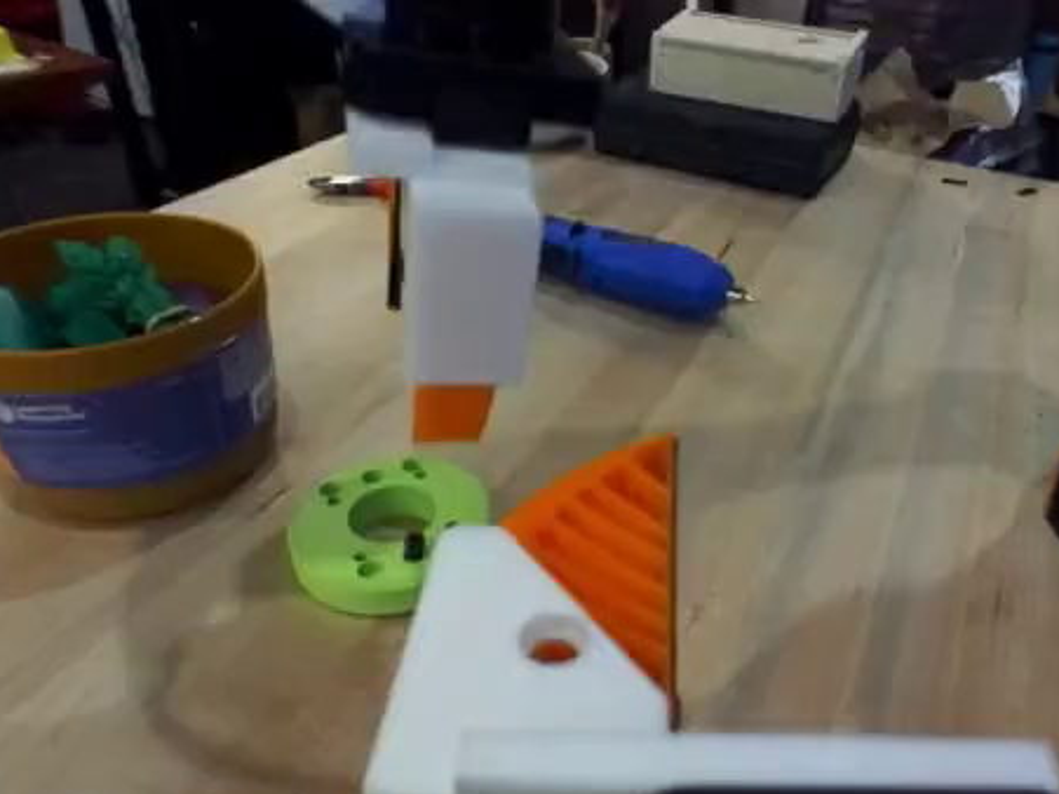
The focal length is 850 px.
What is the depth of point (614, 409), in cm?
49.7
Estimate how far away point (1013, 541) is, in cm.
43.0
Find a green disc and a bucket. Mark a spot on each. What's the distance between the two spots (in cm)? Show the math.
Green disc: at (376, 513), depth ≈ 39.8 cm
Bucket: at (127, 424), depth ≈ 35.7 cm
Difference in the image plane ≈ 9.9 cm
Depth difference = 39.8 - 35.7 = 4.1 cm
Distance = sqrt(difference in the image plane^2 + depth difference^2) = sqrt(9.9^2 + 4.1^2) = 10.7 cm
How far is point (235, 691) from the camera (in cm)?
32.6
